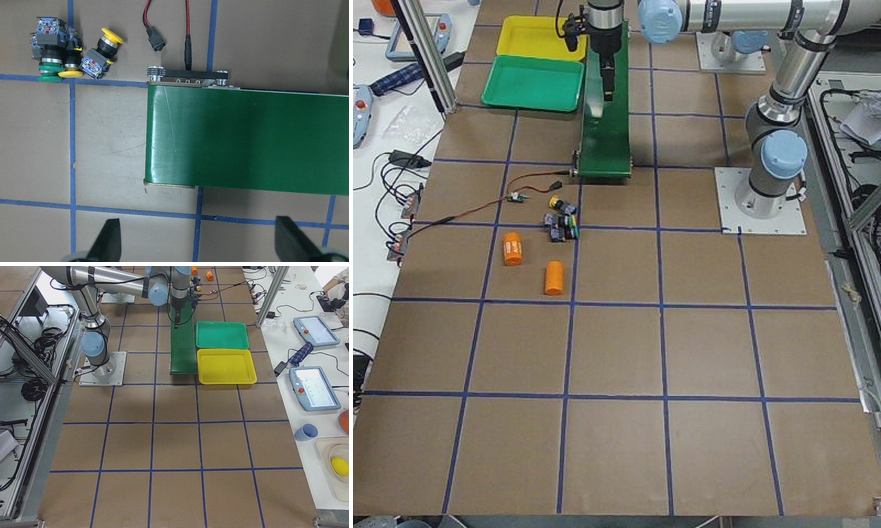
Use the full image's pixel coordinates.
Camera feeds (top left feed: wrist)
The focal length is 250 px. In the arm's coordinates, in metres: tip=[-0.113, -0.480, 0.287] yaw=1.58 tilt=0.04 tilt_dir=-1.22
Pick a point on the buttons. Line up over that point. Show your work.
Buttons: pixel (58, 54)
Going straight down, the gripper lands at: (190, 151)
Gap right in the image ≈ -0.203 m
Gap up in the image ≈ 0.151 m
Image right, in the arm's axes = (cos(yaw), sin(yaw)) = (cos(1.58), sin(1.58)) = (-0.009, 1.000)
Image up, in the arm's axes = (-sin(yaw), cos(yaw)) = (-1.000, -0.009)
Move = gap right × image right + gap up × image up = -0.203 × (-0.009, 1.000) + 0.151 × (-1.000, -0.009) = (-0.149, -0.204) m
New position = tip + move = (-0.113, -0.480) + (-0.149, -0.204) = (-0.262, -0.684) m
Distance to move = √((-0.149)² + (-0.204)²) = 0.253 m
Lined up before the move (within 0.02 m)? 0.253 ≥ 0.02, so no
